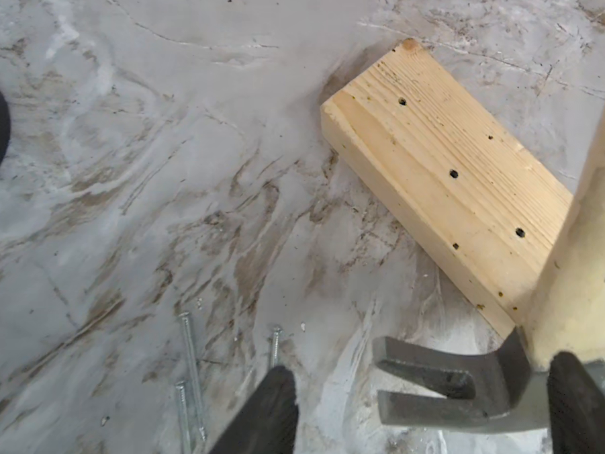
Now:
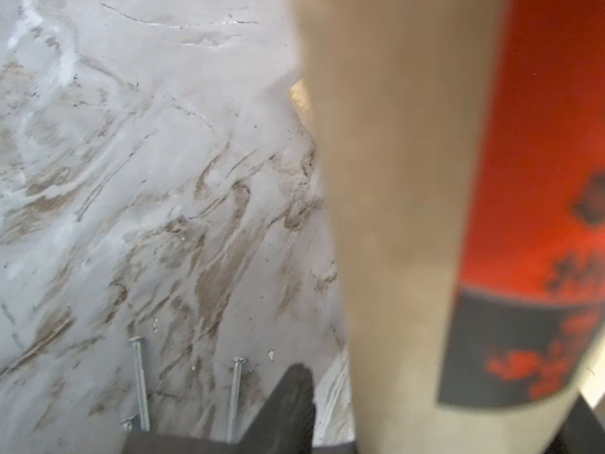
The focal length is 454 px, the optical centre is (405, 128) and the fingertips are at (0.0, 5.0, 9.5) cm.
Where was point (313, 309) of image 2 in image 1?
[338, 288]
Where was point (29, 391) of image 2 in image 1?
[85, 363]
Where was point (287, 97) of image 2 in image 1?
[314, 111]
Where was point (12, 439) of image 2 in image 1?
[71, 405]
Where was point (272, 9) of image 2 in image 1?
[292, 36]
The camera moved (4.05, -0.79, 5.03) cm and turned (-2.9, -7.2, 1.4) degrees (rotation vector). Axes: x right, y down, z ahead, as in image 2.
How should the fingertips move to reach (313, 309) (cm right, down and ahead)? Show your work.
Match in image 1: (338, 288)
Lens distortion: small
Without the rotation = (338, 288) rotated by (2.9, 7.2, -1.4) degrees = (400, 262)
Shift in x = 400 − 313 = 87 px
Pixels from centre = 400 − 405 = -5 px
Depth = (focal length × move right − pixels from centre × move ahead) ÷ shift = (454 × 4.05 − (-5) × 5.03) ÷ 87 = (1838.7 − (-25.15)) ÷ 87 = 1863.85 ÷ 87 = 21.4 cm
Right of the camera ≈ -4.3 cm
Down from the camera ≈ 8.0 cm
From the fingertips = (right, down, depth) − fingertips = (-4.3, 8.0, 21.4) − (0.0, 5.0, 9.5) = (-4.3, 3.0, 11.9) cm
Is that point where the fingertips would close? no
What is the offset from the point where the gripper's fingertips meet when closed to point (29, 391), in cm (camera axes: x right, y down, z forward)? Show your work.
Match in image 1: (85, 363)
Lens distortion: small
Without the rotation = (85, 363) rotated by (2.9, 7.2, -1.4) degrees = (175, 325)
Shift in x = 175 − 29 = 146 px
Pixels from centre = 175 − 405 = -230 px
Depth = (focal length × move right − pixels from centre × move ahead) ÷ shift = (454 × 4.05 − (-230) × 5.03) ÷ 146 = (1838.7 − (-1156.9)) ÷ 146 = 2995.6 ÷ 146 = 20.5 cm
Right of the camera ≈ -17.0 cm
Down from the camera ≈ 11.1 cm
From the fingertips = (right, down, depth) − fingertips = (-17.0, 11.1, 20.5) − (0.0, 5.0, 9.5) = (-17.0, 6.1, 11.0) cm
Is that point where the fingertips would close? no
